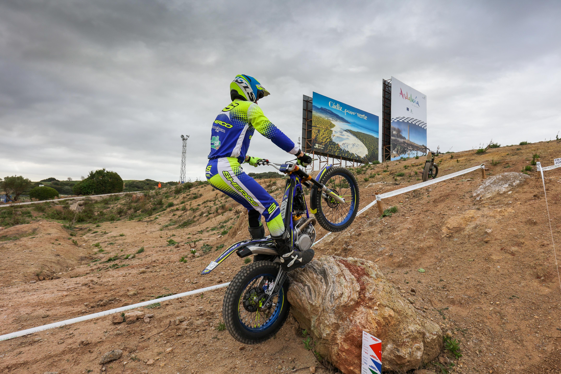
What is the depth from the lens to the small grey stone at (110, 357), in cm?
315.4
